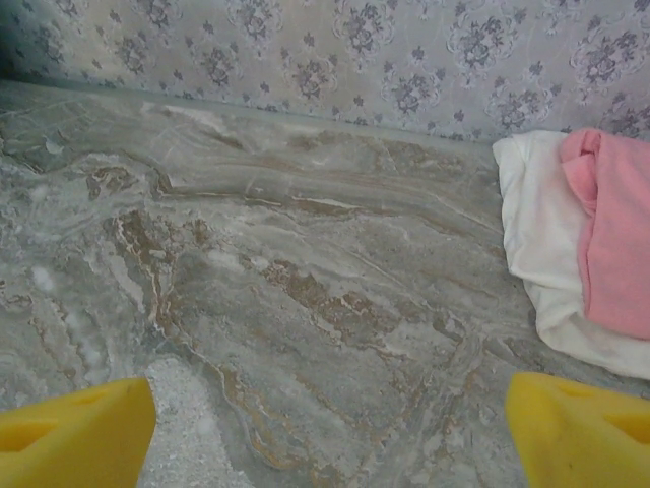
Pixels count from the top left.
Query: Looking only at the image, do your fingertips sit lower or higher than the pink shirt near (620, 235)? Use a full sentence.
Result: The fingertips are lower in the image.
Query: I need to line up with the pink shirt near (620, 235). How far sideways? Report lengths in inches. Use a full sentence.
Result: To line the gripper up with the pink shirt near (620, 235), it needs to move 9.6 inches right.
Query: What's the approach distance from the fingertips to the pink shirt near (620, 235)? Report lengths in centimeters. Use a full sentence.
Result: The along-axis distance from the fingertips to the pink shirt near (620, 235) works out to 22.9 centimeters.
